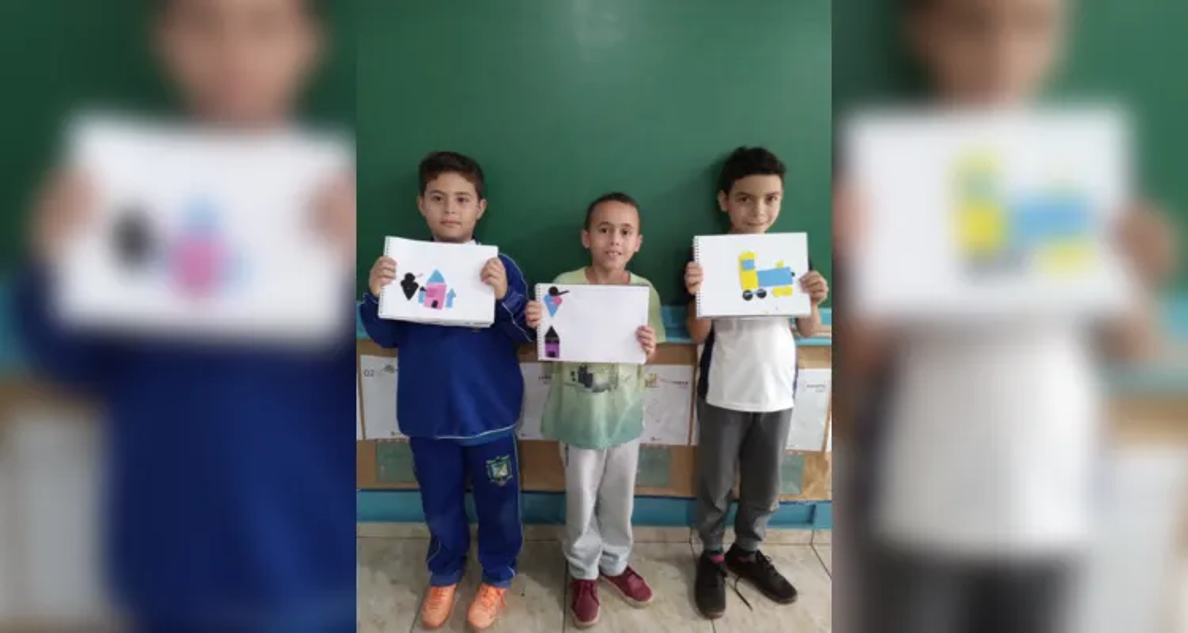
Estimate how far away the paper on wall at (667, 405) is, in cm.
171.5
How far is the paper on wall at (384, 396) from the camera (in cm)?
168.6
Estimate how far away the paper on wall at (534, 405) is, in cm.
170.4
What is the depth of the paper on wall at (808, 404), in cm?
168.9
